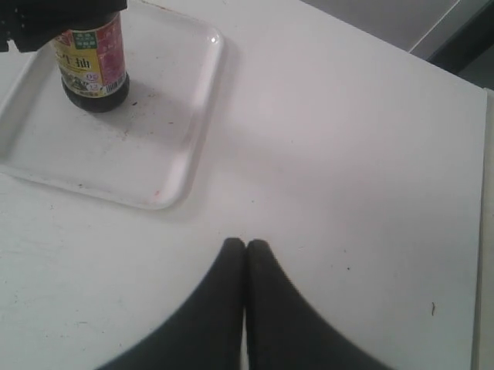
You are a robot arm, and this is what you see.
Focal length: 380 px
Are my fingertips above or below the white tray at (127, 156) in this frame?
Below.
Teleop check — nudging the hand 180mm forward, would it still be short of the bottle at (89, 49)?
Yes.
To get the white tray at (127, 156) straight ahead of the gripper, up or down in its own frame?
Down.
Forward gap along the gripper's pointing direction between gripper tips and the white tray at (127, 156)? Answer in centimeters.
29.4cm.
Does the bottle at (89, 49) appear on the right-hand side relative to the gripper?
No.
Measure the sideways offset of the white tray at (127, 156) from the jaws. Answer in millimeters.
Left 125mm.
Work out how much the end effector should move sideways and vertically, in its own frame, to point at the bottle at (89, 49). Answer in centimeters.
Left 12.9cm, then up 5.3cm.
